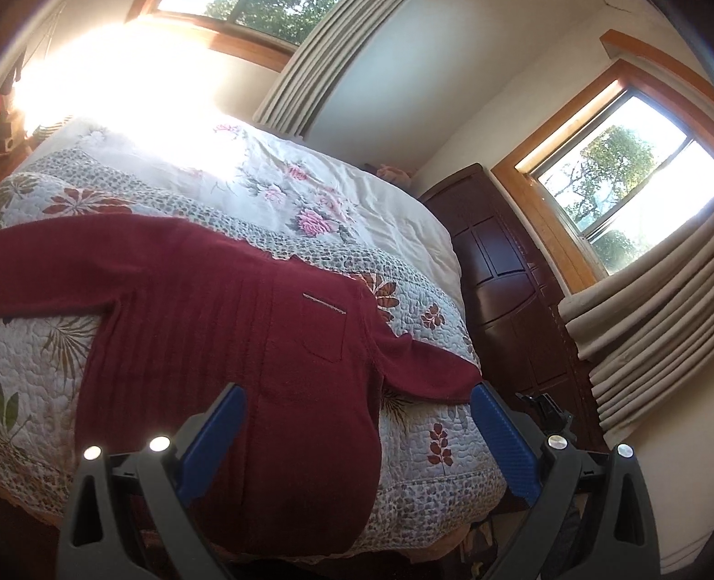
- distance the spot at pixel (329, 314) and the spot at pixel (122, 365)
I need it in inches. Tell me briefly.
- Looks like 13.1 in.
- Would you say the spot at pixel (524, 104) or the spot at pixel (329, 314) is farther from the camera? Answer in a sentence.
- The spot at pixel (524, 104) is further away.
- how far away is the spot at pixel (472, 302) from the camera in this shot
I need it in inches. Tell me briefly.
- About 47.3 in from the camera.
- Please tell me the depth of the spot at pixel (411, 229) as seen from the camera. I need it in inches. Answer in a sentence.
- The spot at pixel (411, 229) sits about 47.0 in away.
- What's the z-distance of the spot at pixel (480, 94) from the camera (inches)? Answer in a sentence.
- That's 61.7 in.
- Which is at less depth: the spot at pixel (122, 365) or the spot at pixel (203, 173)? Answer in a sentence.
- That's the spot at pixel (122, 365).
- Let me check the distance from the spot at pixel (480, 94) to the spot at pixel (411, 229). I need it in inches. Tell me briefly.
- roughly 56.7 in
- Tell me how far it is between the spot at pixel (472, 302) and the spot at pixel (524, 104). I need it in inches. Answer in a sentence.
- The distance is about 57.4 in.
